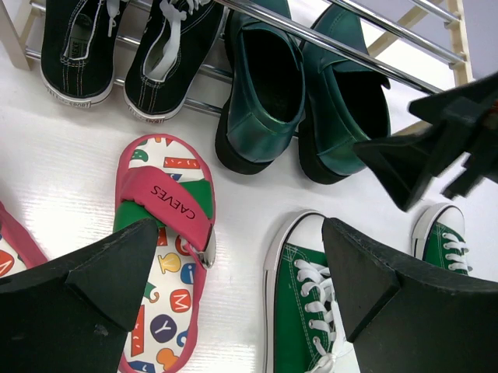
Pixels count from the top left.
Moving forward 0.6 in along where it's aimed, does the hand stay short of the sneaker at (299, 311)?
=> yes
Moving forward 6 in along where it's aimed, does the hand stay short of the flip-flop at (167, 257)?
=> no
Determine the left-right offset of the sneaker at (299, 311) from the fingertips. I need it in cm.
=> right by 6.2 cm
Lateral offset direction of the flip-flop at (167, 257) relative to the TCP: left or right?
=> left
